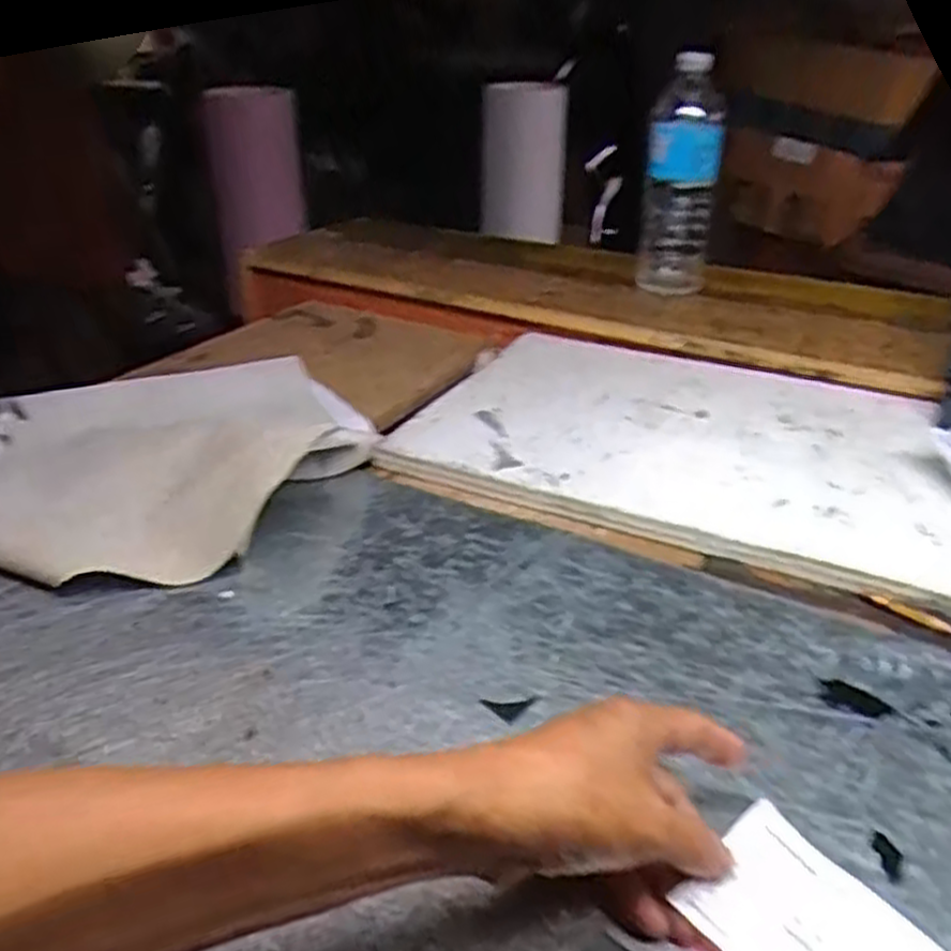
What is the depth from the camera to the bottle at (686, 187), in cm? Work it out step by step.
Edge pixels: (694, 50), (672, 294)
Physical span parallel to the image plane ≈ 27.8 cm
Apparent span = √((694 − 672)² + (294 − 50)²) = 245 px
Focal length ≈ 850 px
Distance from the camera = focal length × physical span / apparent span = 850 × 27.8 / 245 = 96.4 cm
